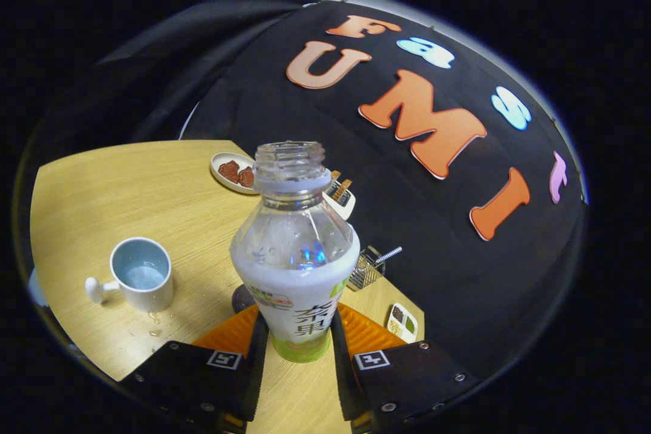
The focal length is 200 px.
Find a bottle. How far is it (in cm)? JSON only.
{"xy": [294, 251], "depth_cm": 7.4}
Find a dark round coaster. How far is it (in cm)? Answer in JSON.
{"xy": [243, 300], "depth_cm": 28.8}
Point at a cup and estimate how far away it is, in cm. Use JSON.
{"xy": [141, 267], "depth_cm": 22.2}
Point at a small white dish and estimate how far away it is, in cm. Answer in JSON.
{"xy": [222, 157], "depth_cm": 61.8}
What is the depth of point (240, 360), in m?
0.068
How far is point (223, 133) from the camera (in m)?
0.803
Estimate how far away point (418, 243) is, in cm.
57.1
